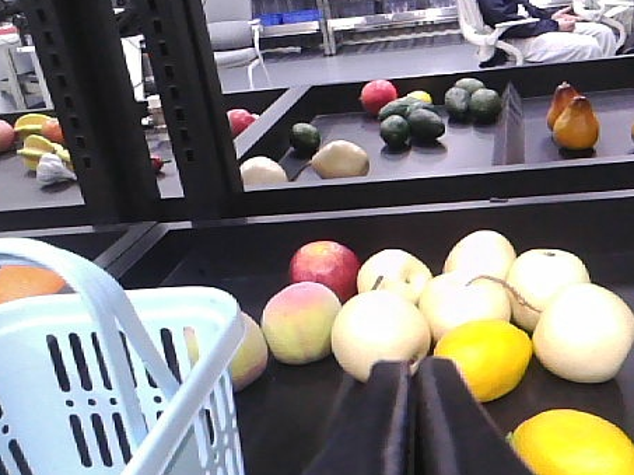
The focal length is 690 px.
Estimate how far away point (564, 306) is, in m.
0.56
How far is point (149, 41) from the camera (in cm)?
77.4
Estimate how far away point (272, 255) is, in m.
0.83
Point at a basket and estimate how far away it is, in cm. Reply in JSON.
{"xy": [108, 412], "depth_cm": 49.8}
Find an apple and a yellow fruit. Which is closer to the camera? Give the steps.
Apple: at (325, 262), depth ≈ 70.9 cm
Yellow fruit: at (490, 350), depth ≈ 54.8 cm
Compare the depths: 54.8 < 70.9
Answer: yellow fruit
